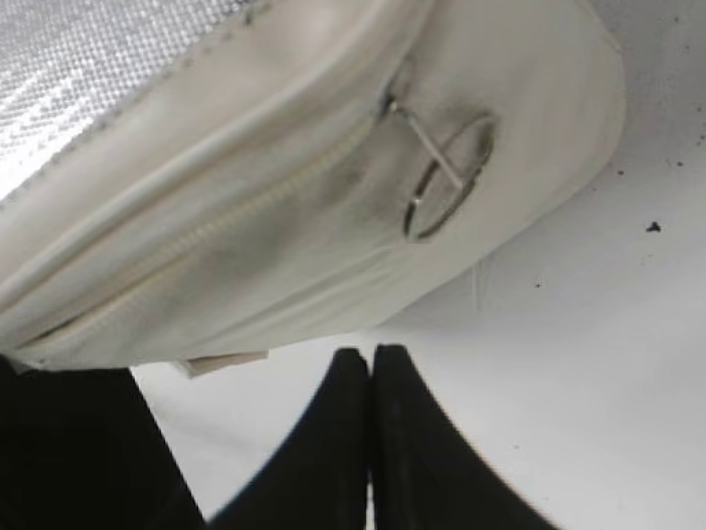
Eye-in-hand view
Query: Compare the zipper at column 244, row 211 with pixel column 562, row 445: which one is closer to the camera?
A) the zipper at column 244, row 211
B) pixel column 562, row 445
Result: A
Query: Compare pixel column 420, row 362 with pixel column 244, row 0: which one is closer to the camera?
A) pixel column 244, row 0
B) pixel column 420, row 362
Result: A
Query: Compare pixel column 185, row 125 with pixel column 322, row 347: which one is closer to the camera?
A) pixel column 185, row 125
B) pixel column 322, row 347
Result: A
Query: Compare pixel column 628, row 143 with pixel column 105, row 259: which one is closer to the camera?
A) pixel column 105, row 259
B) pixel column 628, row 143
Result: A
